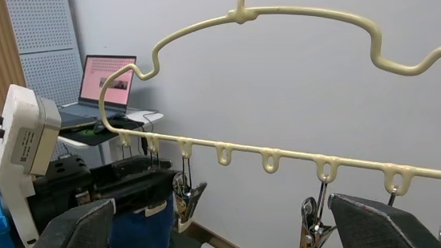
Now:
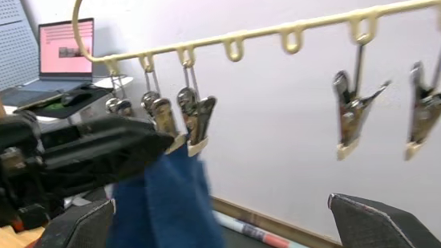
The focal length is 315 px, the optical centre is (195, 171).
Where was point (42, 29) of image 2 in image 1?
[89, 59]
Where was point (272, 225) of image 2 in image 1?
out of view
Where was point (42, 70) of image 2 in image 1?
[82, 95]
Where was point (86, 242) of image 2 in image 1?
on the gripper
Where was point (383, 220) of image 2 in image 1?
on the gripper
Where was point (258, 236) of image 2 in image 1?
out of view
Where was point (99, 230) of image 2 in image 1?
on the gripper
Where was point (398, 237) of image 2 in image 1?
on the gripper
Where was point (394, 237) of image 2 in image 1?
on the gripper
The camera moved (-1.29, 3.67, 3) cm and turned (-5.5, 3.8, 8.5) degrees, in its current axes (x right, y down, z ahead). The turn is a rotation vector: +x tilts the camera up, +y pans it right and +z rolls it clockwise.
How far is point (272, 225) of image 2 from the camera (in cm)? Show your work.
In image 1: out of view, so can't triangulate
Depth ~ 123.5 cm
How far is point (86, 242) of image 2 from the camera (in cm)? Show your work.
In image 1: it moves with the camera, so can't triangulate
Depth ~ 8.0 cm
